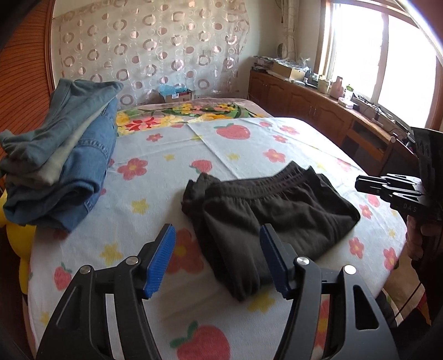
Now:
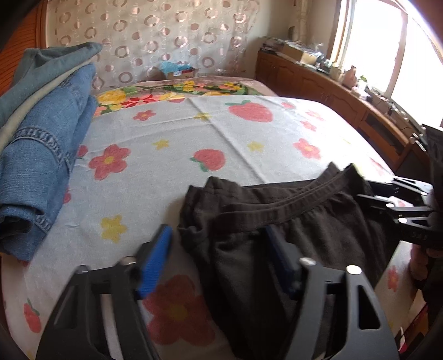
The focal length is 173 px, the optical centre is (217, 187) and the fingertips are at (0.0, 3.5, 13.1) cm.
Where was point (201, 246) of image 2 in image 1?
[195, 209]
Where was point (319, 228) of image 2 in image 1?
[276, 207]
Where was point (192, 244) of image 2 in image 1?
[189, 209]
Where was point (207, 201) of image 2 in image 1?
[199, 185]
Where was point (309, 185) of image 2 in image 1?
[270, 178]
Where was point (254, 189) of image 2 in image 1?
[229, 181]
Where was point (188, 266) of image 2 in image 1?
[186, 223]
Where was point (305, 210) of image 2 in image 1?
[265, 195]
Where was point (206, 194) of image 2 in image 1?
[199, 181]
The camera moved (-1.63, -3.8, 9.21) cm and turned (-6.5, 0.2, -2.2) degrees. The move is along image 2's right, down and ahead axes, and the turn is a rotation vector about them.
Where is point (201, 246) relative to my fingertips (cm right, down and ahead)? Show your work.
Same point in image 1: (195, 209)
Lens distortion: small
Without the rotation = (195, 209) rotated by (6.5, -0.2, 2.2) degrees = (194, 188)
Parallax in y = 188 - 246 = -58 px
Pixels from centre = 188 - 187 = 1 px
Depth = (focal length · move down - pixels from centre · move ahead) / parallax = (173 · (-3.8) - 1 · 9.21) / (-58) = (-657.4 - 9.21) / (-58) = -666.61 / (-58) = 11.5 cm
Right of the camera = (x - centre x) · depth / focal length = (201 - 217) · 11.5 / 173 = -1.1 cm
Down from the camera = (y - centre y) · depth / focal length = (246 - 187) · 11.5 / 173 = 3.9 cm
From the fingertips = (right, down, depth) - fingertips = (-1.1, 3.9, 11.5) - (0.0, 3.5, 13.1) = (-1.1, 0.4, -1.6) cm
Would the fingertips close on that exact spot? yes
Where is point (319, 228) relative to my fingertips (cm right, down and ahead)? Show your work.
Same point in image 1: (276, 207)
Lens distortion: too large to triangulate
Depth ≈ 12.9 cm
Right of the camera ≈ 8.9 cm
Down from the camera ≈ 3.6 cm
From the fingertips = (right, down, depth) - fingertips = (8.9, 3.6, 12.9) - (0.0, 3.5, 13.1) = (8.9, 0.1, -0.2) cm
Would the fingertips close on that exact spot? no
